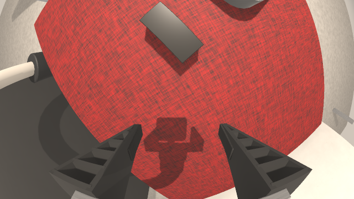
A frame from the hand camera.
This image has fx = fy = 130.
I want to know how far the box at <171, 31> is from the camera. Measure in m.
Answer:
0.158 m.
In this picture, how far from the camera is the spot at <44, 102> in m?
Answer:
0.306 m.
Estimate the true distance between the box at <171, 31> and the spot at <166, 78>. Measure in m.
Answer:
0.089 m.
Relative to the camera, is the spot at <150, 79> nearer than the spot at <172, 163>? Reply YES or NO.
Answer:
YES.
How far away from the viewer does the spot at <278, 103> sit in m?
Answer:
0.246 m.
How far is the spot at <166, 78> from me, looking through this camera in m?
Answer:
0.227 m.
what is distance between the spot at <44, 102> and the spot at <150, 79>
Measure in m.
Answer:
0.475 m.
